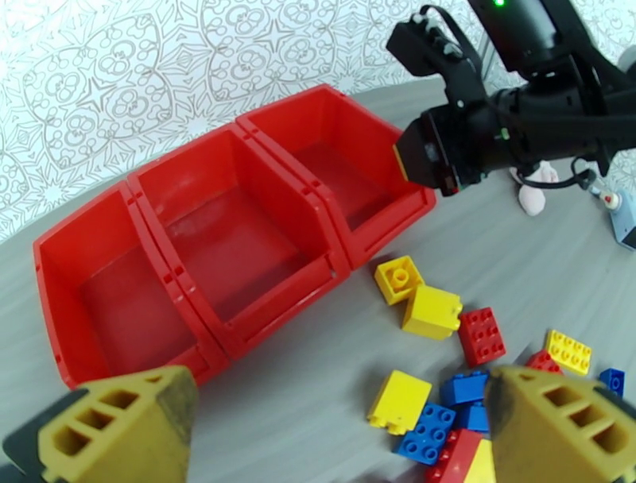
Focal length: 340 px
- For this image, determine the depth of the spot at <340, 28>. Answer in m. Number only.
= 0.414
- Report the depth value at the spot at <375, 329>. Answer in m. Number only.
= 0.274
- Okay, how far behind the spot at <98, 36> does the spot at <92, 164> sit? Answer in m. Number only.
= 0.111
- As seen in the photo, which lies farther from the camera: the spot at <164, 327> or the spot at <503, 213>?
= spot at <503, 213>
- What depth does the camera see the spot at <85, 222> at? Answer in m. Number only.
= 0.237
